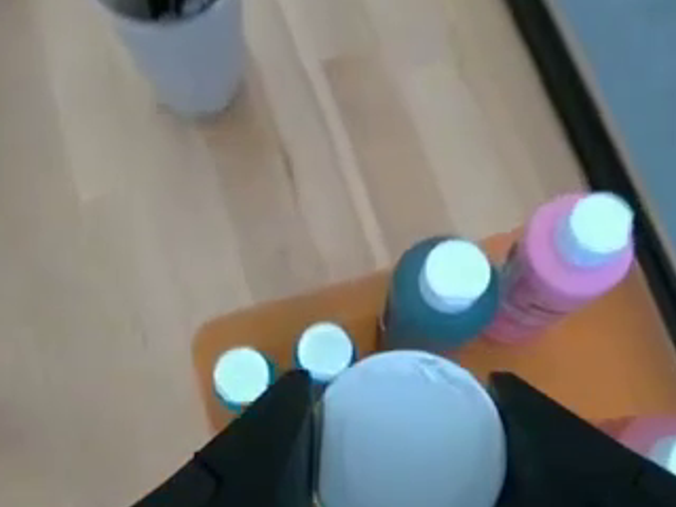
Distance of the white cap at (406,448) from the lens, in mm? 91 mm
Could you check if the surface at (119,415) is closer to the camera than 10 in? nope
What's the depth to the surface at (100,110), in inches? 19.2 in
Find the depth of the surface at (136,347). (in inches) 17.2 in
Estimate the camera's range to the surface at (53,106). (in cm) 48.9 cm
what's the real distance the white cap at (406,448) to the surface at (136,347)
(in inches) 14.7 in
